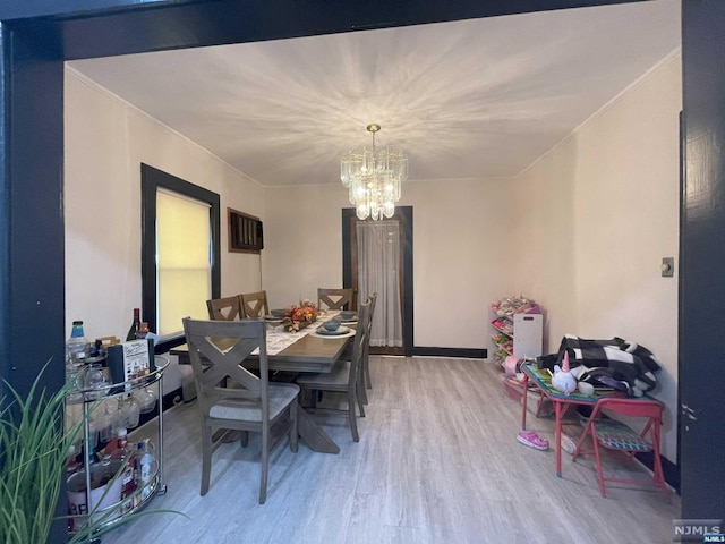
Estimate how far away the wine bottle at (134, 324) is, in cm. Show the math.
Endpoints: (138, 308), (130, 340)
True size ≈ 20.4 cm
Size in the image = √((138 - 130)² + (340 - 308)²) = 33 px
Focal length ≈ 290 px
Depth = focal length × true size / size in the image = 290 × 20.4 / 33 = 179.3 cm
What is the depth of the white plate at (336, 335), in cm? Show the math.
Endpoints: (310, 334), (355, 331)
True size ≈ 33.4 cm
Size in the image = √((355 - 310)² + (334 - 331)²) = 45 px
Depth = focal length × true size / size in the image = 290 × 33.4 / 45 = 215.2 cm
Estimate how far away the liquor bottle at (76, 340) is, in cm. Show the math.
Endpoints: (77, 320), (77, 365)
True size ≈ 21.3 cm
Size in the image = 365 - 320 = 45 px
Depth = focal length × true size / size in the image = 290 × 21.3 / 45 = 137.3 cm
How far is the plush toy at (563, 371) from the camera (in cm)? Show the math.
Endpoints: (564, 353), (575, 390)
True size ≈ 22.8 cm
Size in the image = √((575 - 564)² + (390 - 353)²) = 39 px
Depth = focal length × true size / size in the image = 290 × 22.8 / 39 = 169.5 cm
